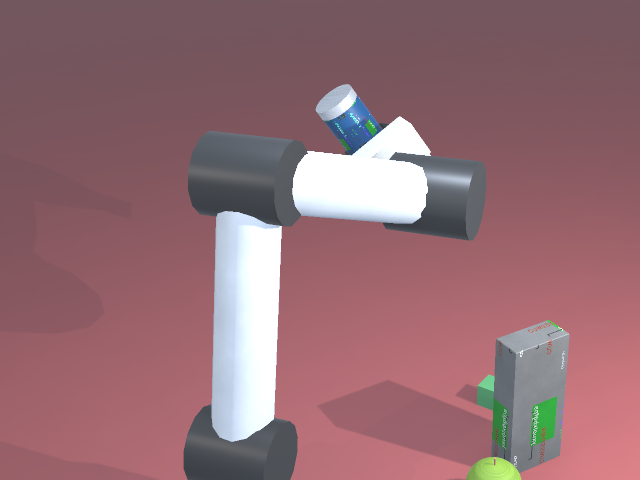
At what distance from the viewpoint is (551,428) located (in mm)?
1290

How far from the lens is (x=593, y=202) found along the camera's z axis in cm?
203.0

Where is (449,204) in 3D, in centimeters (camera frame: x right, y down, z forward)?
(15.2, -4.2, 114.8)

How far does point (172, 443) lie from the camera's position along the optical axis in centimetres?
138.6

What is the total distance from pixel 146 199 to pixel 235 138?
1.10 m

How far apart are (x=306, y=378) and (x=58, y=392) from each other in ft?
1.26

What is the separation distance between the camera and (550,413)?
4.190 feet

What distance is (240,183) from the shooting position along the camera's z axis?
1061 millimetres

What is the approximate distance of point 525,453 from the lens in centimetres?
128.4

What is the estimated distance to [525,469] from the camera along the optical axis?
4.256 feet

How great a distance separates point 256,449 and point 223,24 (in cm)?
258.9

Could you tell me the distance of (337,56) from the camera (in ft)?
10.08

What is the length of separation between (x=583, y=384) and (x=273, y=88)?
1.59 m

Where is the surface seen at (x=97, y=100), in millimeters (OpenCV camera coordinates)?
(-636, -399, 2792)

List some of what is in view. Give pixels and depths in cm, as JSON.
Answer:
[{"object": "box", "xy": [529, 395], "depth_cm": 124.3}]

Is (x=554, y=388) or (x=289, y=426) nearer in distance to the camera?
(x=289, y=426)

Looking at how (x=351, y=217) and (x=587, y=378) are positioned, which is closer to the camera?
(x=351, y=217)

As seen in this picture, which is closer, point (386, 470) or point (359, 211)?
point (359, 211)
